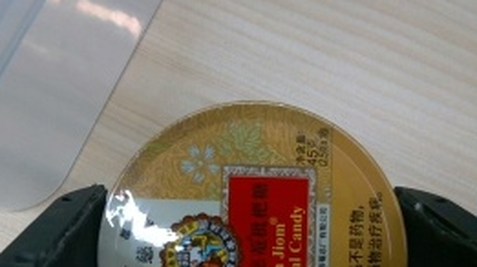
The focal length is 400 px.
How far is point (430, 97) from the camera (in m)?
0.206
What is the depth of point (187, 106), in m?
0.200
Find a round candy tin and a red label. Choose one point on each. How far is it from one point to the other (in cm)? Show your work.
Round candy tin: at (253, 266), depth ≈ 7.6 cm
Red label: at (265, 200), depth ≈ 7.7 cm
Gap in the image plane ≈ 1.3 cm
Depth gap = 7.7 - 7.6 = 0.1 cm
Total distance = √(gap in the image plane² + depth gap²) = √(1.3² + 0.1²) = 1.3 cm
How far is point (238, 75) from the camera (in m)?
0.204
